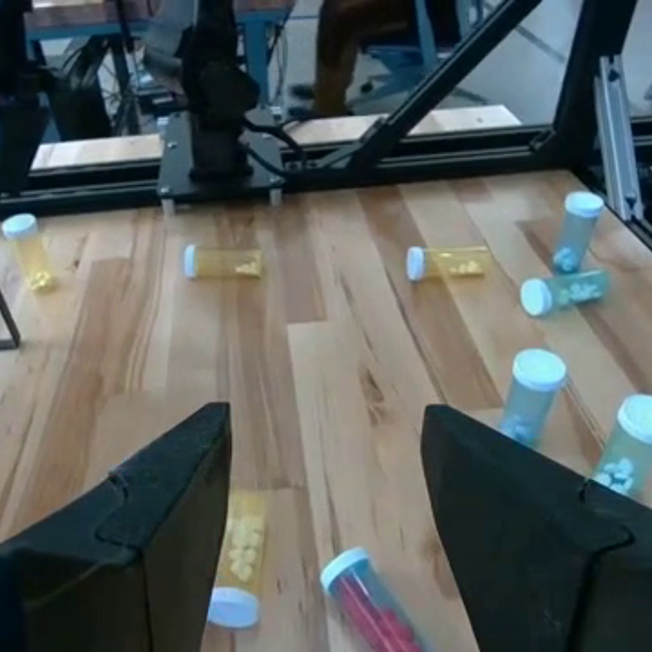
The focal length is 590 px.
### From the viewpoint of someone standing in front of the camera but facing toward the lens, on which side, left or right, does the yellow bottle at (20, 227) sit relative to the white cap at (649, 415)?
Right.

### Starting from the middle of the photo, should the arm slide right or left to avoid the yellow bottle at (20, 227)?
Right.

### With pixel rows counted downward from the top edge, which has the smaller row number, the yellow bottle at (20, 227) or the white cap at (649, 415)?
The yellow bottle.

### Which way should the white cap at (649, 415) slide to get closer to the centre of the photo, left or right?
Left.

